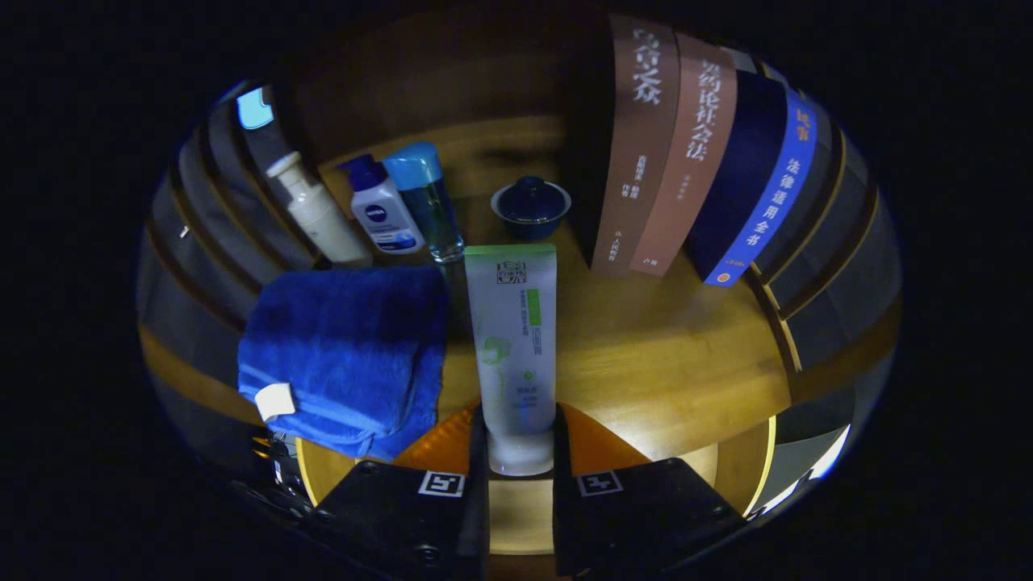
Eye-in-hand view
Prompt: will need to grip the white tube near <511, 271>, how wide is it
(A) 0.03 metres
(B) 0.06 metres
(C) 0.25 metres
(D) 0.13 metres
Response: A

Prompt: Checking: how far is the white tube near <511, 271> from my camera right now?
(A) 0.14 metres
(B) 0.05 metres
(C) 0.07 metres
(D) 0.10 metres
Response: D

Prompt: Let me know the depth of the blue towel.
(A) 0.24 metres
(B) 0.15 metres
Response: B

